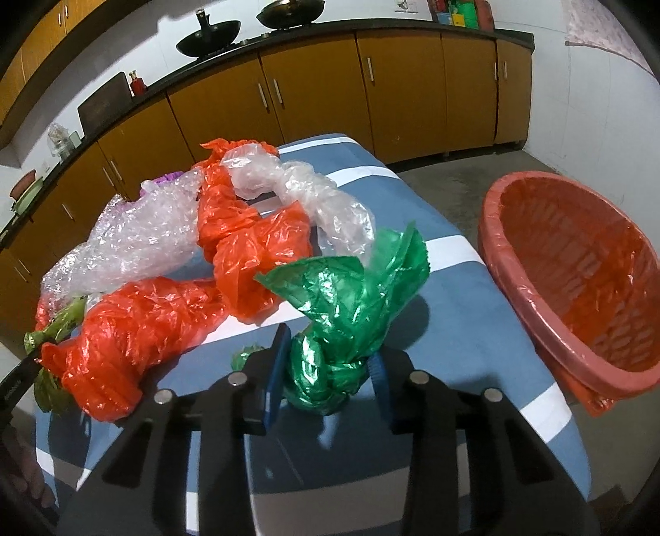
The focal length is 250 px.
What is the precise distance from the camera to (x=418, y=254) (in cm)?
9.6

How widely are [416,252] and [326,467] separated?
0.107m

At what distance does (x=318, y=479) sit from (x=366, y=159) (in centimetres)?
30.7

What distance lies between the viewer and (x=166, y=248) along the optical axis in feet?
0.485

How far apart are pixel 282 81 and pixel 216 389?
1023 millimetres

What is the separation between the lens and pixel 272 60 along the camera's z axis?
0.681 metres

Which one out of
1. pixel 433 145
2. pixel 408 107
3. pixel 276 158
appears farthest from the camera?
pixel 433 145

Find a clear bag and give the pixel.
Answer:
[312, 197]

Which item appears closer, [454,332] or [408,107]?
[454,332]

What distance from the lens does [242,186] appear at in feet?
0.688

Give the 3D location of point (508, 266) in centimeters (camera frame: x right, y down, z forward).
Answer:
(12.4, -0.1, 14.3)

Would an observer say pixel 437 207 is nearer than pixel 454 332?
No

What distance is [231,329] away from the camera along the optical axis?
0.525 feet

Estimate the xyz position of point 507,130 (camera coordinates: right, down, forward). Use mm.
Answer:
(1067, -831, 1060)

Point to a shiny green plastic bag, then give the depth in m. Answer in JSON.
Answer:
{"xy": [351, 305], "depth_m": 0.096}

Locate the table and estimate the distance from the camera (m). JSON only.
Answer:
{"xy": [474, 350], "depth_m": 0.116}

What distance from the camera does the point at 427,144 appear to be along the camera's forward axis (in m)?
1.086

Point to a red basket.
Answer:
[577,280]

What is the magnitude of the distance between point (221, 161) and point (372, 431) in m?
0.241

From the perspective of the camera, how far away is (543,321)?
0.111m

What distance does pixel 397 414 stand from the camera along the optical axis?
0.207ft
